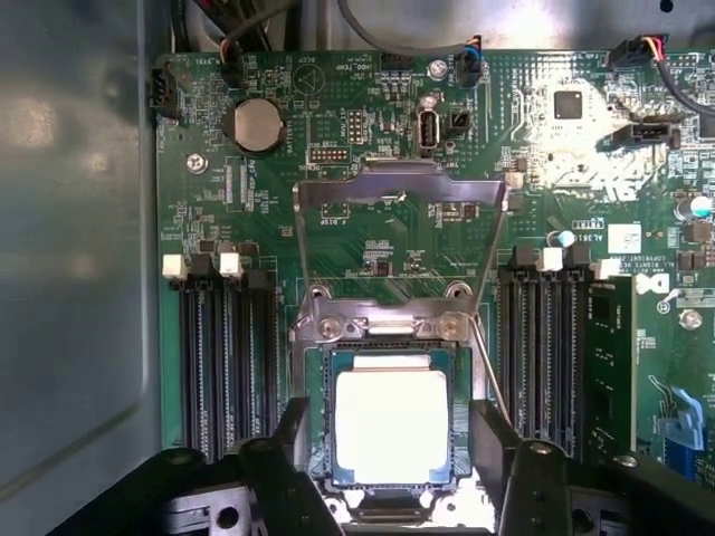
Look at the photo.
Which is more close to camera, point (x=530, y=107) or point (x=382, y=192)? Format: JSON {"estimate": "point (x=382, y=192)"}
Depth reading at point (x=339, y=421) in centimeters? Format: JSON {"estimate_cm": 16.6}
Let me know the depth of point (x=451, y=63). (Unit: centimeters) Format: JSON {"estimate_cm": 17.2}
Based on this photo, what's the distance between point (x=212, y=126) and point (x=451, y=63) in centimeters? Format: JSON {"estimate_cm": 9.8}
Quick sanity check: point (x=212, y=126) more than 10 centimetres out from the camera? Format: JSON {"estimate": true}
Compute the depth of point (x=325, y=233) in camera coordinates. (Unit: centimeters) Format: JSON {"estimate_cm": 17.4}
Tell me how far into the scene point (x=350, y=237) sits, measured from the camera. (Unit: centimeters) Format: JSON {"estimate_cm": 17.4}
